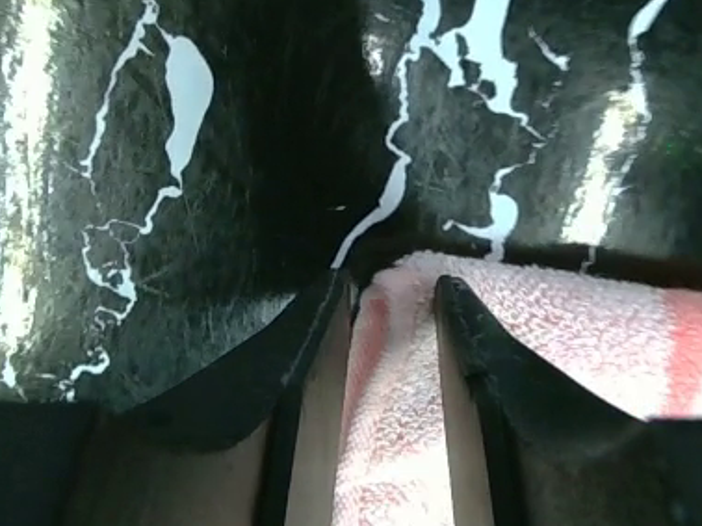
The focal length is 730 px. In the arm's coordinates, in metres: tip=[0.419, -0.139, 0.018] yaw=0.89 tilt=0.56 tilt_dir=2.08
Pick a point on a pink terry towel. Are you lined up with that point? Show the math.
Pink terry towel: pixel (656, 352)
Going straight down, the gripper lands at: (390, 290)
Gap right in the picture: about 0.056 m
Gap up in the picture: about -0.015 m
Picture right, in the arm's axes = (cos(yaw), sin(yaw)) = (cos(0.89), sin(0.89)) = (0.629, 0.777)
Picture up, in the arm's axes = (-sin(yaw), cos(yaw)) = (-0.777, 0.629)
Move = gap right * picture right + gap up * picture up = 0.056 * (0.629, 0.777) + (-0.015) * (-0.777, 0.629) = (0.047, 0.034) m
Goal = tip + move = (0.419, -0.139) + (0.047, 0.034) = (0.466, -0.105) m
Distance to move = sqrt(0.047^2 + 0.034^2) = 0.058 m
Lined up (within 0.02 m)? 0.058 >= 0.02, so no
